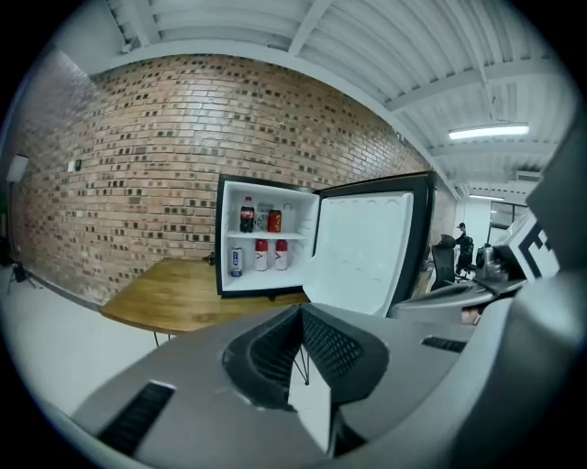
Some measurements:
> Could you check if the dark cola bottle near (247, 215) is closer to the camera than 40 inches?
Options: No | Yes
Yes
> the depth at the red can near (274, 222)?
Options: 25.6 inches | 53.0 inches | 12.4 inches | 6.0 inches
25.6 inches
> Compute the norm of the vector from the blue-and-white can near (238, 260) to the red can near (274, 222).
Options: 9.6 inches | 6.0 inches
9.6 inches
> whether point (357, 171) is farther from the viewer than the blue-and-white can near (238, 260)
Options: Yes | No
Yes
